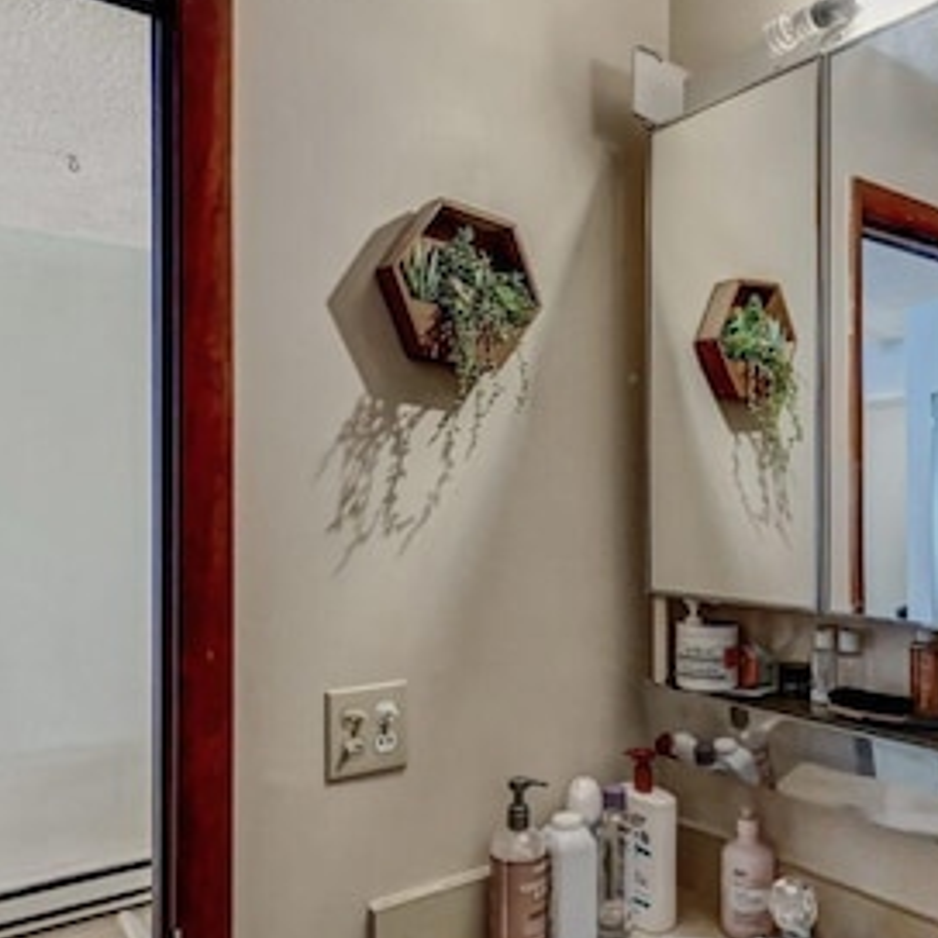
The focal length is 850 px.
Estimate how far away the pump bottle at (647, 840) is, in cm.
118.3
